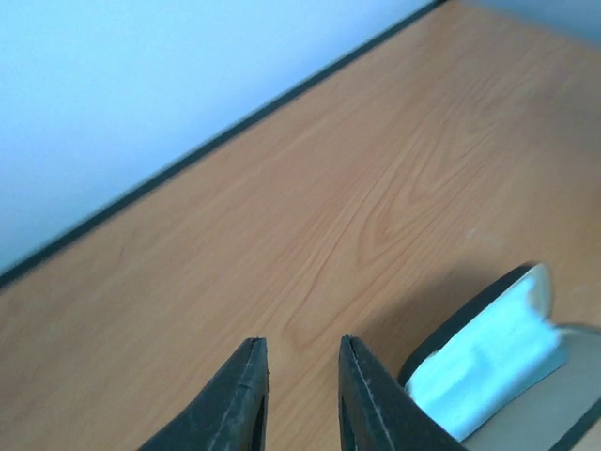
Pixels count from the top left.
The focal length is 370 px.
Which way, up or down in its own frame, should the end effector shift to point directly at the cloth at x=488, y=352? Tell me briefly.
It's down in the gripper's frame.
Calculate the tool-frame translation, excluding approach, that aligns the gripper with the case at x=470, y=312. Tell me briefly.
The gripper should go 11.5 centimetres right and 8.6 centimetres down.
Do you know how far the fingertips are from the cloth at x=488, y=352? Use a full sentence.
The separation between the fingertips and the cloth at x=488, y=352 measures 22.8 centimetres.
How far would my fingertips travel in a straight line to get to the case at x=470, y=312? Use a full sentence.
Distance from the claw tips to the case at x=470, y=312 is estimated at 19.4 centimetres.
